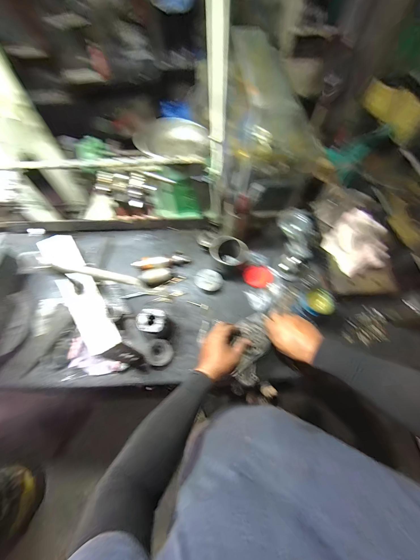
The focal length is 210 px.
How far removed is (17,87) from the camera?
0.786 meters

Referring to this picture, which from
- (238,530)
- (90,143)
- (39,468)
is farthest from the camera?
(39,468)

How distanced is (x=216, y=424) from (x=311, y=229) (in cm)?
68.2

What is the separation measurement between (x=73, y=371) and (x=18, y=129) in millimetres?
991

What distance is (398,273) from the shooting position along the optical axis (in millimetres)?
1348

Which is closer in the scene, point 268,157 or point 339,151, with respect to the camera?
point 268,157

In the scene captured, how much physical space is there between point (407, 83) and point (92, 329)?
7.034 feet

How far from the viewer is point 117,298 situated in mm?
709

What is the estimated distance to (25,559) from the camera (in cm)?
105.7

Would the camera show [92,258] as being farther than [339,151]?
No

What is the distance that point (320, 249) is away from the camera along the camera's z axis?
2.346 feet

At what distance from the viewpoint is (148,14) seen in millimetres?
1829

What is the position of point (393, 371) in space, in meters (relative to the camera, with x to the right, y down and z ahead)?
(0.321, 0.160, 0.375)

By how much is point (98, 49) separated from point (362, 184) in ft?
7.982

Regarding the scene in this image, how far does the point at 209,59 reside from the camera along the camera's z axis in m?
0.420

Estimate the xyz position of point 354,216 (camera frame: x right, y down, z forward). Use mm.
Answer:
(451, -199, 669)

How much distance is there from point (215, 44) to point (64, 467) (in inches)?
76.16

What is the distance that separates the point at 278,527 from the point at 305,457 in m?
0.092

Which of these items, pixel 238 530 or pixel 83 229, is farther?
pixel 83 229

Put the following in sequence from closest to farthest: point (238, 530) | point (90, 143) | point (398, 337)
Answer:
1. point (238, 530)
2. point (398, 337)
3. point (90, 143)

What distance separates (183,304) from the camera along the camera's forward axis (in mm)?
739

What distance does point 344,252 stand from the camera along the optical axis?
0.666 meters

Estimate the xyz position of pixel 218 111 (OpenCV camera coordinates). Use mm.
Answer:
(21, -390, 496)
